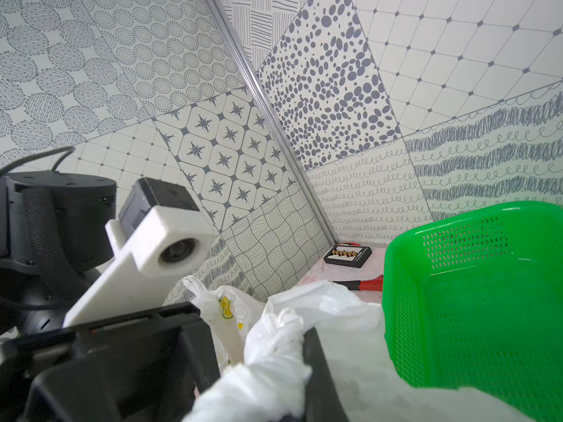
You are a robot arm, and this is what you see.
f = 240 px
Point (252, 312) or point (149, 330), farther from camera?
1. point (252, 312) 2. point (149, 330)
1. point (252, 312)
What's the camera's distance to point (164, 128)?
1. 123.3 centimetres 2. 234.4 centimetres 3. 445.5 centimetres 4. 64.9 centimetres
4. 64.9 centimetres
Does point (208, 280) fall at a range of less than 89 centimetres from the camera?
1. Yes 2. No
1. Yes
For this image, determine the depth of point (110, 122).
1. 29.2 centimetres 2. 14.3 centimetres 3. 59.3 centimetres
3. 59.3 centimetres
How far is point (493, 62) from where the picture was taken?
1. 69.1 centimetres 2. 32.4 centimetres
2. 32.4 centimetres
